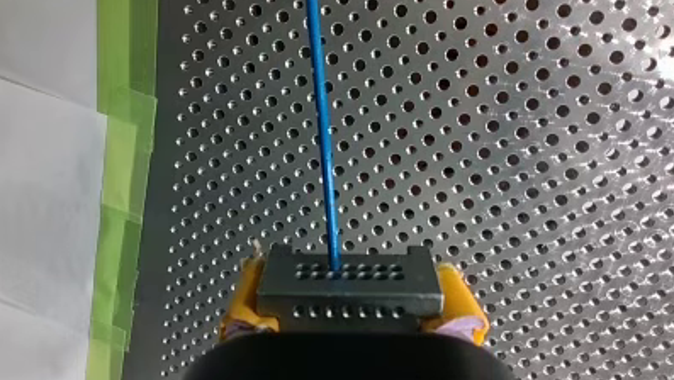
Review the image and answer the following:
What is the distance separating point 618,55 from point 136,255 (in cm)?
40.9

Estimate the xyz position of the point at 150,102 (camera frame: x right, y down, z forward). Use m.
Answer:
(-0.147, -0.069, 0.408)

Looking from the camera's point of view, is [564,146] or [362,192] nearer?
[564,146]

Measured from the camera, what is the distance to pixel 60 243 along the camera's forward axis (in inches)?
18.97

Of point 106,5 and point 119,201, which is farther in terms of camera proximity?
point 119,201

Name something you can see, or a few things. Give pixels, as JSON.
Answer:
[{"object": "dark rectangular connector", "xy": [350, 280]}]

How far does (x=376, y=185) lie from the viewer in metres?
0.389

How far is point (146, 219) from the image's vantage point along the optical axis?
44.6 cm

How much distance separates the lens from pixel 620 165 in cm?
34.5

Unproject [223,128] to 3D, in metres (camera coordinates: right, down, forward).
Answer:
(-0.089, -0.048, 0.401)

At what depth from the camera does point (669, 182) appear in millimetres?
342

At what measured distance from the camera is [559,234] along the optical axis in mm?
370

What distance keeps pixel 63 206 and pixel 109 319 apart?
4.64 inches

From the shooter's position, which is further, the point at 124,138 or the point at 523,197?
the point at 124,138

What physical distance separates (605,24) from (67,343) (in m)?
0.551

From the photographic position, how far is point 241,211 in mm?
422

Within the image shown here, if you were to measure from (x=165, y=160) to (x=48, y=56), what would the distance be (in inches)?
4.79

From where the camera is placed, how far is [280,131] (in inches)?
15.40
